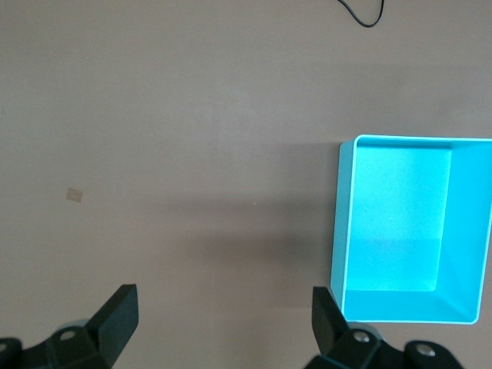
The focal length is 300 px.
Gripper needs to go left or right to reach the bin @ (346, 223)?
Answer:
right
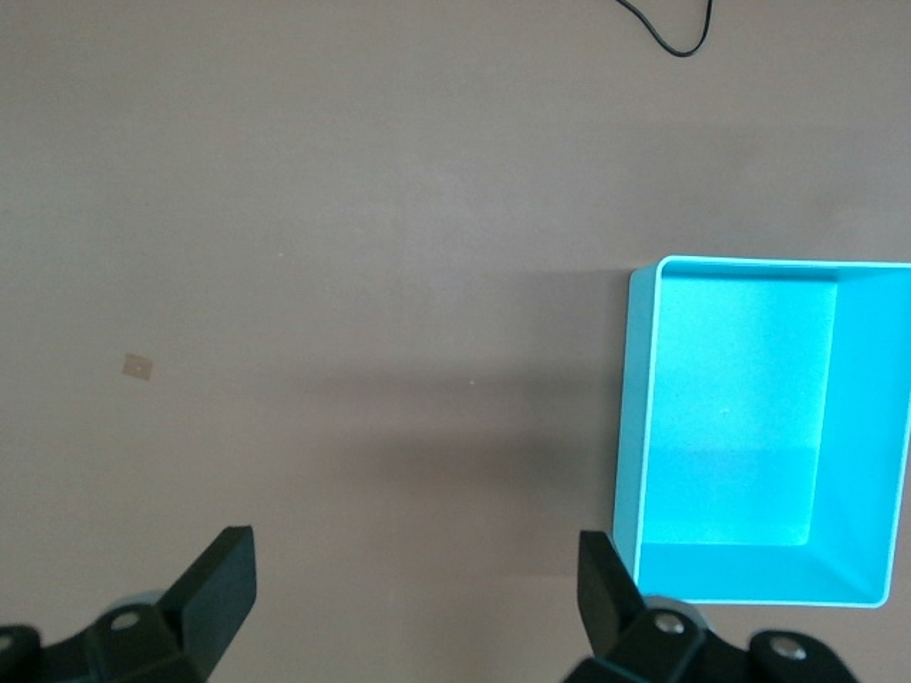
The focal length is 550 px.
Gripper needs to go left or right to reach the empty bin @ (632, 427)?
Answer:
right
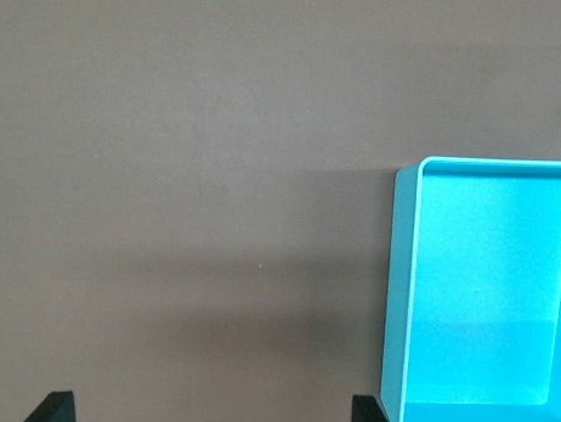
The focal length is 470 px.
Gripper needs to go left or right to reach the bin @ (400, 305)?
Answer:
right
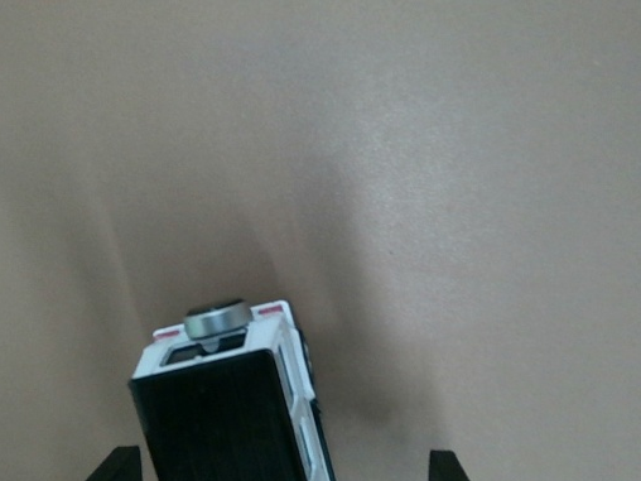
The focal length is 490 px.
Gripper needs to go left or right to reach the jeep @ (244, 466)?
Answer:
left
